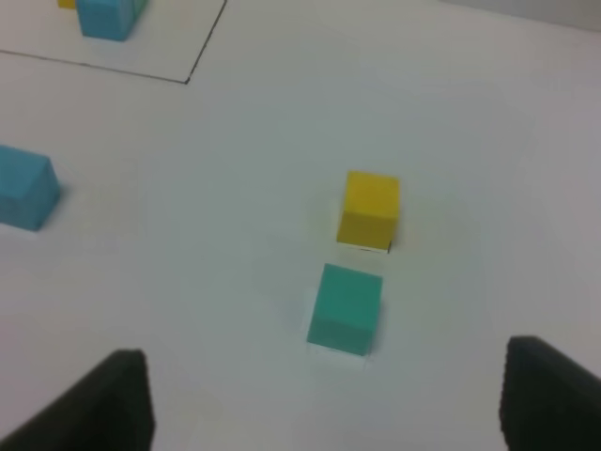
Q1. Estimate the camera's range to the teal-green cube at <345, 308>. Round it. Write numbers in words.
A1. thirty-six centimetres

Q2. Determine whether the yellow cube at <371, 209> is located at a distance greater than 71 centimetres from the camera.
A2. no

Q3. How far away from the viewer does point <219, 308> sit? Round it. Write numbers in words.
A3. thirty-nine centimetres

